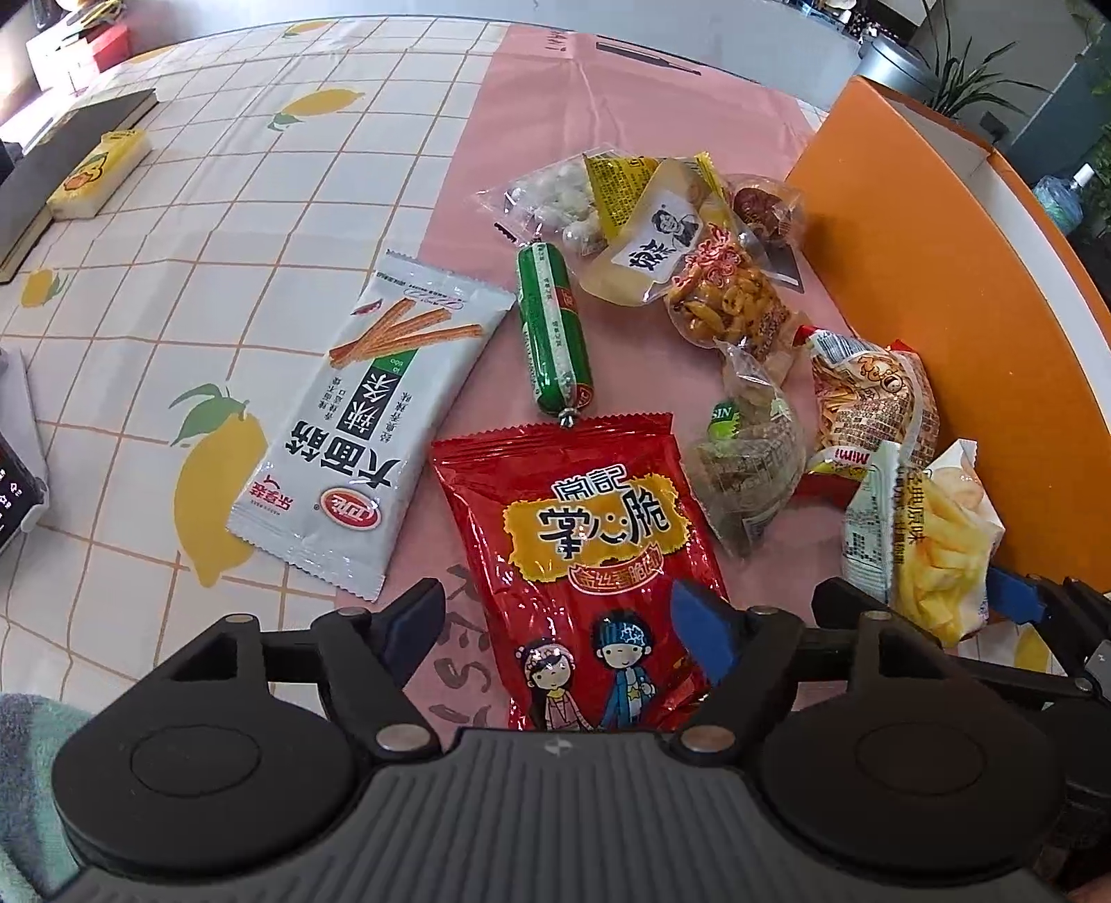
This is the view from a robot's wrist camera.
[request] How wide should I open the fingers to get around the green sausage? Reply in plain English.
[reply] Roughly 23 millimeters.
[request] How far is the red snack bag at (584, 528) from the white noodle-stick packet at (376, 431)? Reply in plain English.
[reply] I'd say 82 millimeters.
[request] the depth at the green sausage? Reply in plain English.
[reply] 196 millimeters or so.
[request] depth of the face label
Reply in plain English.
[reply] 226 millimeters, roughly.
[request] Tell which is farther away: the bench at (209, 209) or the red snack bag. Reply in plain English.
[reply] The bench, it's more distant.
